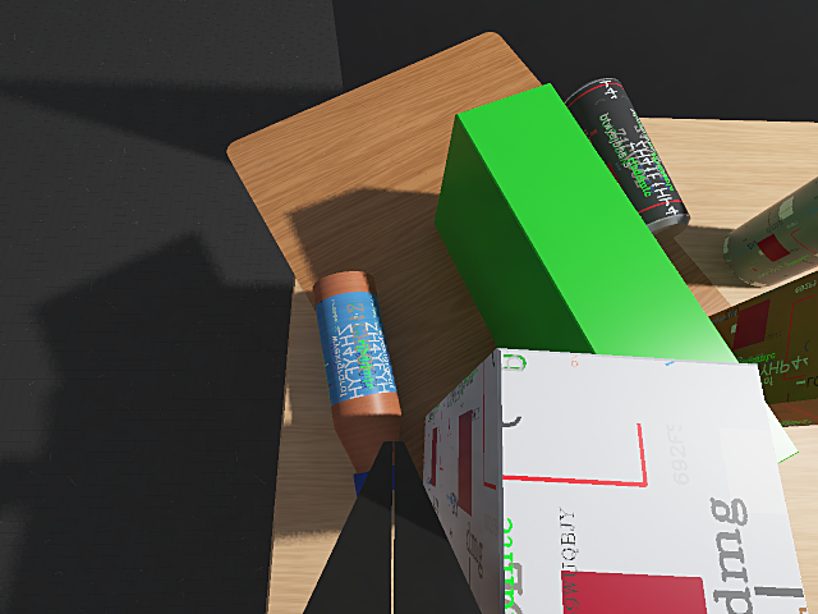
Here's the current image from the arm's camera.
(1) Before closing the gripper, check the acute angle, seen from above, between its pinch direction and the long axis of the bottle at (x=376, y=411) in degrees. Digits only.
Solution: 78
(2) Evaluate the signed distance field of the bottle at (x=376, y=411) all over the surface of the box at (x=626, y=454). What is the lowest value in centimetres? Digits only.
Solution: 1.3
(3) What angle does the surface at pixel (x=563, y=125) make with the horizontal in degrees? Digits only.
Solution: 0
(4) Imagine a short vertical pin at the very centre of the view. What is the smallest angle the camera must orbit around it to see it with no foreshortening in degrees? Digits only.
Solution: 71
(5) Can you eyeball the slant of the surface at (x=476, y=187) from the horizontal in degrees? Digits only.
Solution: 90
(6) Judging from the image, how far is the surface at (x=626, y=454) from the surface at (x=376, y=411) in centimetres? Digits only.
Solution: 18.4
